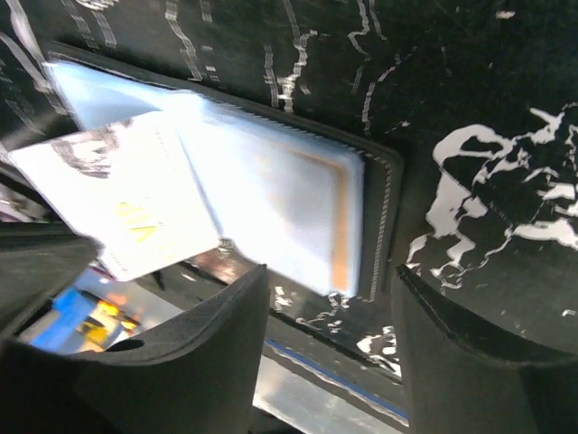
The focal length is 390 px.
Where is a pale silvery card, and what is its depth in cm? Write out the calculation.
Pixel: (108, 172)
Edges: (63, 219), (190, 169)
Apparent span = sqrt((190 - 63)**2 + (219 - 169)**2) = 136 px
Physical span ~ 5.8 cm
Depth = focal length * physical span / apparent span = 390 * 5.8 / 136 = 16.6 cm
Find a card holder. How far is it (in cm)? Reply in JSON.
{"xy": [300, 181], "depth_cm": 14.0}
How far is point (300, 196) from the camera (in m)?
0.15
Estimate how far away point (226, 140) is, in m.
0.14
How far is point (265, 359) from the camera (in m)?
0.43
